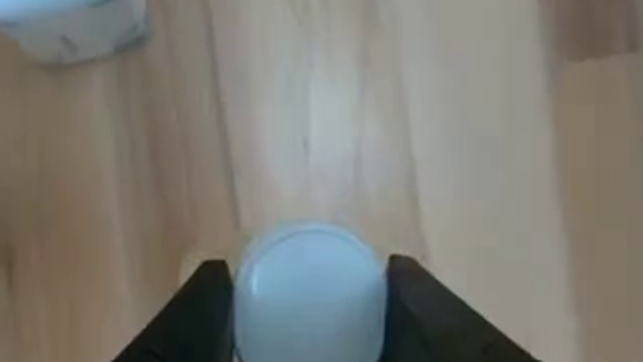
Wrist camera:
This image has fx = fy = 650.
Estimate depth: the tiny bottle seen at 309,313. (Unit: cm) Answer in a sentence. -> The tiny bottle seen at 309,313 sits about 9.8 centimeters away.
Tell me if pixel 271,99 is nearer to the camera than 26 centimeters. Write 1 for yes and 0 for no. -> 1
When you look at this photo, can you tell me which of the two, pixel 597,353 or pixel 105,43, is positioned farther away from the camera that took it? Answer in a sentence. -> I'd go with pixel 597,353.
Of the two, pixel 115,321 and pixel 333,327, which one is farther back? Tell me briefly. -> Farther: pixel 115,321
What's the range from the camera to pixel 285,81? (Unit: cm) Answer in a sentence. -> Pixel 285,81 sits about 19.6 centimeters away.
